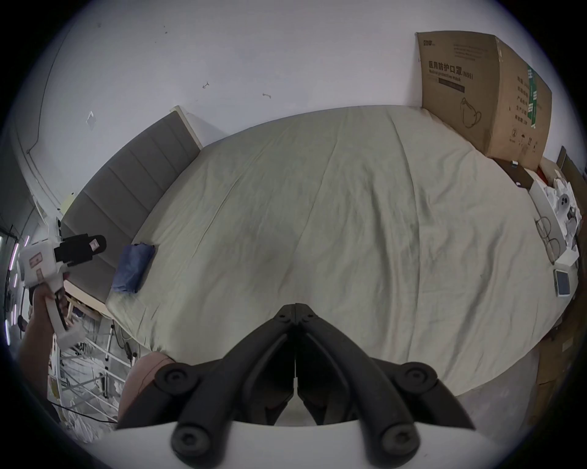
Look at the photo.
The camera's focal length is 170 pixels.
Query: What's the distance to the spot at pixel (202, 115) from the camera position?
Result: Roughly 870mm.
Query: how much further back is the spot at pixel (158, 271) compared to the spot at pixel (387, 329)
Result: Roughly 204mm.
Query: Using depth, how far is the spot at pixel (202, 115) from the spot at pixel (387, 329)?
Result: Roughly 1359mm.
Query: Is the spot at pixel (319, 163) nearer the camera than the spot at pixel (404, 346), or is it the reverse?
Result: The spot at pixel (404, 346).
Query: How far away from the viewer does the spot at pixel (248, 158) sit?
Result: Roughly 617mm.
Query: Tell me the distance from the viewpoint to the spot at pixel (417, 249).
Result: Roughly 246mm.
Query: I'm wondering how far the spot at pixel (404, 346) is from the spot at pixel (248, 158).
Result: Roughly 709mm.
